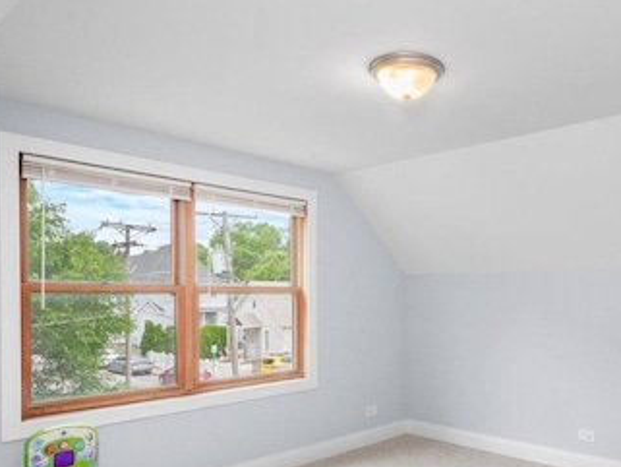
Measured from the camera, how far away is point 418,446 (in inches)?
163

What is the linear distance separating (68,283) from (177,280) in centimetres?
59

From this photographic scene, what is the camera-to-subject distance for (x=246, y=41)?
87.1 inches

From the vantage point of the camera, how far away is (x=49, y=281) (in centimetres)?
311

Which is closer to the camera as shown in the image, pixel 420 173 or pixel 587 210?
pixel 587 210

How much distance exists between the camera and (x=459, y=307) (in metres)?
4.29

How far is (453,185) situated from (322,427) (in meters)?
2.04

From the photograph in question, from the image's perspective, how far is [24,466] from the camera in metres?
2.80

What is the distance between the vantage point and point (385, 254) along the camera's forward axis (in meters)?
4.63

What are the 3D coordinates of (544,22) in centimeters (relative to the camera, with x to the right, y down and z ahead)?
(82, -73, 186)

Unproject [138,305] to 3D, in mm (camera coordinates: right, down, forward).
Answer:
(-980, 447, 3401)

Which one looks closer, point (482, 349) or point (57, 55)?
point (57, 55)

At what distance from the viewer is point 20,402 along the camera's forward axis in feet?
9.40

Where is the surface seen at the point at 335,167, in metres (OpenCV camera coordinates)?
(0.22, -0.46, 4.09)

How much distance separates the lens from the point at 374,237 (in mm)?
4549

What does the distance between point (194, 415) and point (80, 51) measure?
2089mm

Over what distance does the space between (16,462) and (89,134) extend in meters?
1.70

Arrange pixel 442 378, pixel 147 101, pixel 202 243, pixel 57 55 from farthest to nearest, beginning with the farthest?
pixel 442 378
pixel 202 243
pixel 147 101
pixel 57 55

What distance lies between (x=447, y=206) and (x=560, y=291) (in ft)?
3.37

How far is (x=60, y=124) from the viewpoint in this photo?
315 cm

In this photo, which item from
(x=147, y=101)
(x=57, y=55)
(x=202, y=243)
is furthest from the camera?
(x=202, y=243)

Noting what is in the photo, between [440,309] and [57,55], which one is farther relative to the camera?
[440,309]

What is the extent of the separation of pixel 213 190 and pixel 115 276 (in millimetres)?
792
